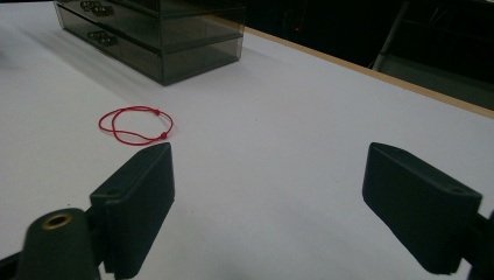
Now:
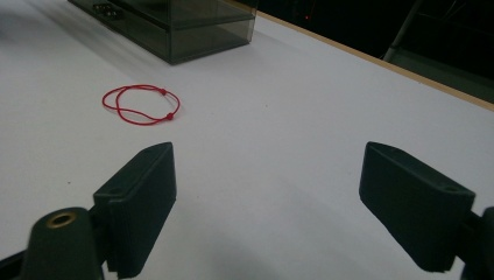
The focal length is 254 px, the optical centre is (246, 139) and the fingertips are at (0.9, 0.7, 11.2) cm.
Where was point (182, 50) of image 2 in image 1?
[174, 71]
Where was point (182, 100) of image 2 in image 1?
[175, 119]
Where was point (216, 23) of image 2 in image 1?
[206, 44]
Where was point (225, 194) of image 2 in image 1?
[218, 207]
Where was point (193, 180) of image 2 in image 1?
[187, 195]
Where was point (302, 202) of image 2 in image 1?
[295, 211]
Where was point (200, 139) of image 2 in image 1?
[194, 156]
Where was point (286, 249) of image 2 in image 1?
[279, 257]
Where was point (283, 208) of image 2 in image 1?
[276, 218]
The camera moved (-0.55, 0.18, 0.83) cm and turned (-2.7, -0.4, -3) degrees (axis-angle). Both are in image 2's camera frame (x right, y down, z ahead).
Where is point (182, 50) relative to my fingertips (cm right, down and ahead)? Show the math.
Match in image 1: (174, 71)
Lens distortion: small
Corrected for the turn = (174, 71) rotated by (2.7, 0.4, 3) degrees = (179, 54)
Disparity in y = 54 − 50 = 4 px, too small to triangulate
Depth ≈ 26.3 cm
Right of the camera = (x − centre x) × depth / focal length = (182 − 246) × 26.3 / 254 = -6.6 cm
Down from the camera = (y − centre y) × depth / focal length = (50 − 139) × 26.3 / 254 = -9.2 cm
Offset = (right, down, depth) − fingertips = (-6.6, -9.2, 26.3) − (0.9, 0.7, 11.2) = (-7.5, -9.9, 15.1) cm
Between the fingers? no
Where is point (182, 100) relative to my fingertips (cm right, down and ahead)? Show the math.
Match in image 1: (175, 119)
Lens distortion: small
Corrected for the turn = (175, 119) rotated by (2.7, 0.4, 3) degrees = (178, 103)
Disparity in x = 178 − 182 = -4 px, too small to triangulate
Depth ≈ 22.1 cm
Right of the camera = (x − centre x) × depth / focal length = (182 − 246) × 22.1 / 254 = -5.6 cm
Down from the camera = (y − centre y) × depth / focal length = (100 − 139) × 22.1 / 254 = -3.4 cm
Offset = (right, down, depth) − fingertips = (-5.6, -3.4, 22.1) − (0.9, 0.7, 11.2) = (-6.5, -4.1, 10.9) cm
Between the fingers? no
